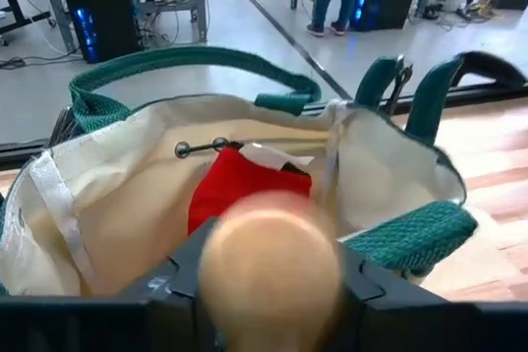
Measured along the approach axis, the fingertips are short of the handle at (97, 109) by 0.076 meters.
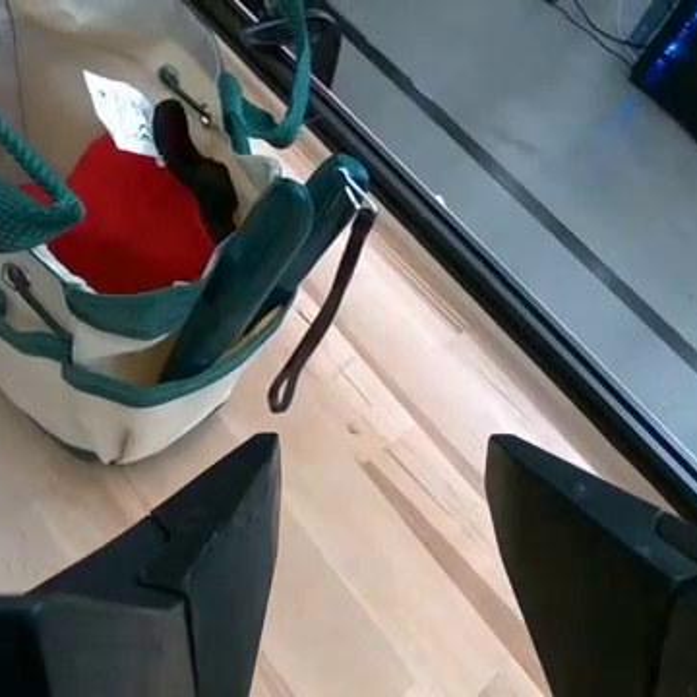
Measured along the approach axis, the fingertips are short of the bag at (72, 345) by 0.087 meters.
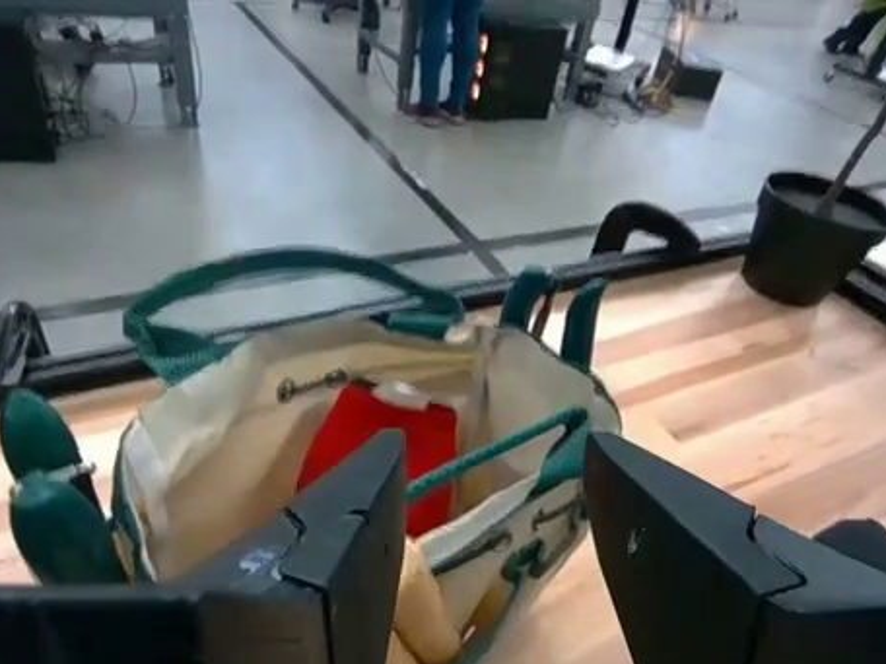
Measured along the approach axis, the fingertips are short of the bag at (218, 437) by 0.119 meters.
